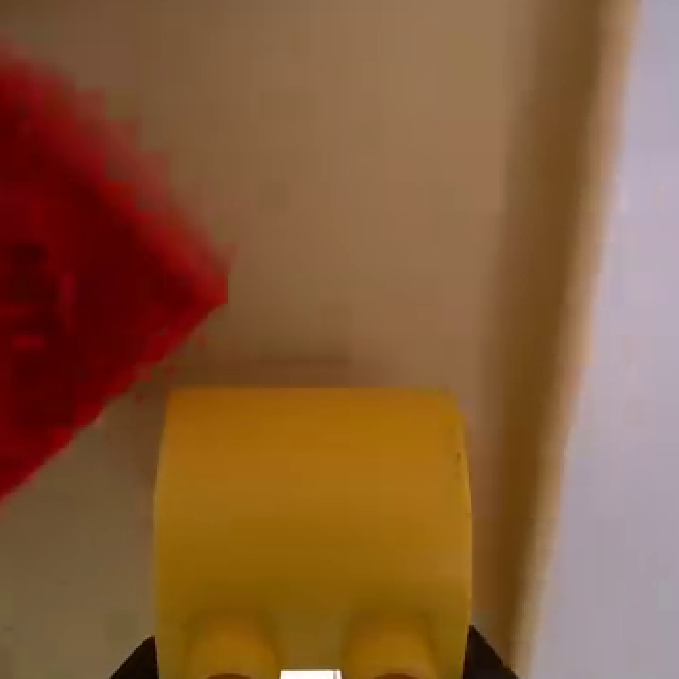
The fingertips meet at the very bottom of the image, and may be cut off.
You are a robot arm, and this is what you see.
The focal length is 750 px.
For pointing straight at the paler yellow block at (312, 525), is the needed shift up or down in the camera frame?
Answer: up
